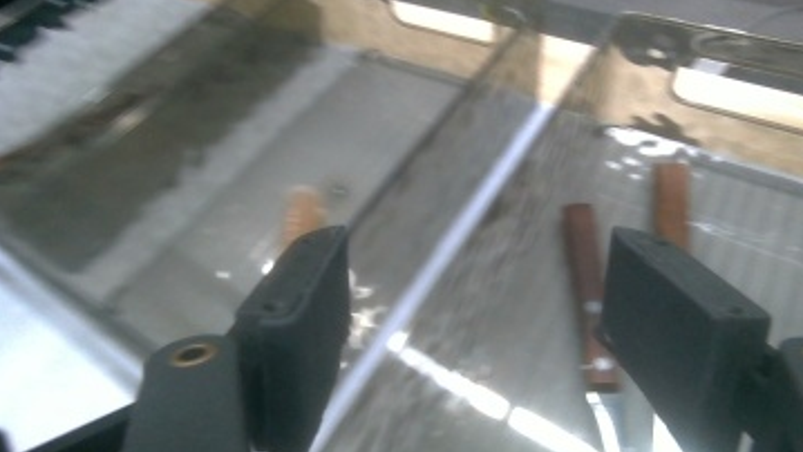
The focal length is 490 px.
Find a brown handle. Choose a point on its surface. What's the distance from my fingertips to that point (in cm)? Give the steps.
Where the fingertips would meet: pixel (471, 257), depth ≈ 11.2 cm
Brown handle: pixel (587, 285), depth ≈ 23.7 cm
Forward = object depth - fingertip depth = 23.7 - 11.2 = 12.5 cm
Right of the fingertips ≈ 6.6 cm
Down from the fingertips ≈ 2.1 cm
Total distance = sqrt(forward^2 + right^2 + down^2) = sqrt(12.5^2 + 6.6^2 + 2.1^2) = 14.3 cm
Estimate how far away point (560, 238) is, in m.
0.263
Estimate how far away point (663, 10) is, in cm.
149.6
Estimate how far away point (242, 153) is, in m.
0.318
